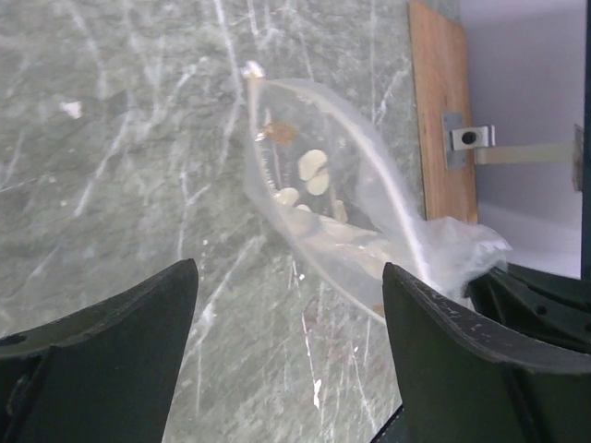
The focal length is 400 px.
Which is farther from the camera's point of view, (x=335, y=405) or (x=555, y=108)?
(x=555, y=108)

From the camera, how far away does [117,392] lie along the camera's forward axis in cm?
8.8

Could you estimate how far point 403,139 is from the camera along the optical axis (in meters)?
0.598

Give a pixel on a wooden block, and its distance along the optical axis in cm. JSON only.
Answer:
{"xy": [437, 102], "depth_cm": 67.1}

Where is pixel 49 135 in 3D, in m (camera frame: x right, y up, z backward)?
(-0.153, 0.054, -0.251)

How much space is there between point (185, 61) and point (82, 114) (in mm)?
97

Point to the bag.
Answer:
(331,212)

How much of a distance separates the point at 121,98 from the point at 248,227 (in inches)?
5.91

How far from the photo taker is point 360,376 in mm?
502

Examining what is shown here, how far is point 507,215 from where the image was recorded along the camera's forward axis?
83.5 centimetres

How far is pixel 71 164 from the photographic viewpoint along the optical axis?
260mm

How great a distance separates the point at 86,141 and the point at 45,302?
0.106m

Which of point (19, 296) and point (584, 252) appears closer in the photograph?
point (19, 296)

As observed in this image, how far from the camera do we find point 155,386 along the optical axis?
11.1cm

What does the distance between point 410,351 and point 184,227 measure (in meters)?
0.245

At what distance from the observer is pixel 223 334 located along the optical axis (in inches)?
13.67

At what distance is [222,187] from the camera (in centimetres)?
34.9

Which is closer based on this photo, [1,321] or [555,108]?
[1,321]

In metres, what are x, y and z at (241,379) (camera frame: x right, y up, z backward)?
(-0.049, -0.143, -0.360)
